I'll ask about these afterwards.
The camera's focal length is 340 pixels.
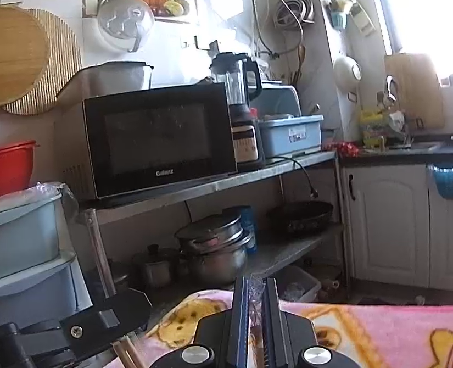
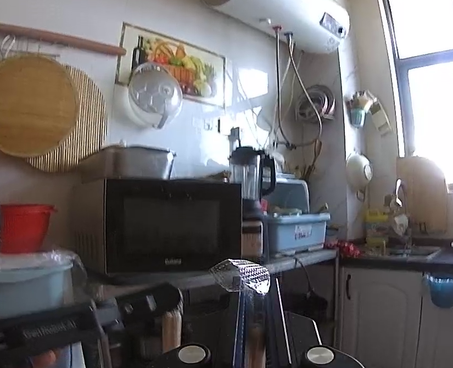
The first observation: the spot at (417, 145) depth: 4.8 ft.
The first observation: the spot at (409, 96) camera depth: 5.4 ft.
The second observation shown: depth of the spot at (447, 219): 5.3 ft.
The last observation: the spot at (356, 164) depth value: 6.0 ft.
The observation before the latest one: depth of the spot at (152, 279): 3.6 ft.
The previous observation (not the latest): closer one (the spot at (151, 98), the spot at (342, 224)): The spot at (151, 98).
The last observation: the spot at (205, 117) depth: 5.1 ft.
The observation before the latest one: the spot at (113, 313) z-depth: 0.4 ft.
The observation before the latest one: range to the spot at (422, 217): 4.2 ft.
